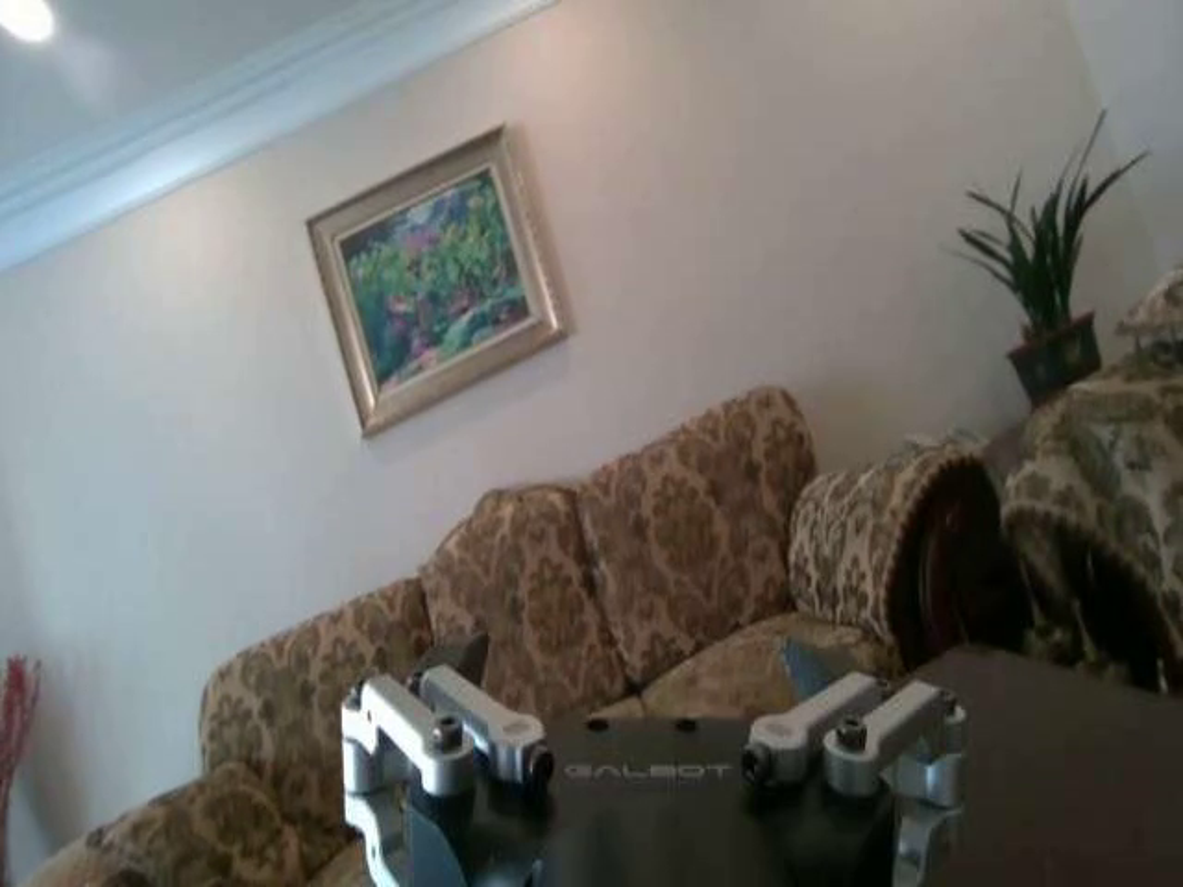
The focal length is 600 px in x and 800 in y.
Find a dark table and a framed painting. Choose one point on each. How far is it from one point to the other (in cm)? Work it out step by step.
Dark table: pixel (1091, 738), depth ≈ 57.1 cm
Framed painting: pixel (440, 279), depth ≈ 222.0 cm
Gap across the image ≈ 125.6 cm
Depth gap = 222.0 − 57.1 = 164.9 cm
Total distance = √(gap across the image² + depth gap²) = √(125.6² + 164.9²) = 207.3 cm
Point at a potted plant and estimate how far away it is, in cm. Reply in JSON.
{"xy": [1050, 279], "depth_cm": 199.4}
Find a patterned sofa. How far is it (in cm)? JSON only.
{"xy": [610, 557], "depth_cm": 184.5}
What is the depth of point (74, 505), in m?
2.154
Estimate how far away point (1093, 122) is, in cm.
227.0
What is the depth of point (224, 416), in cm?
218.0
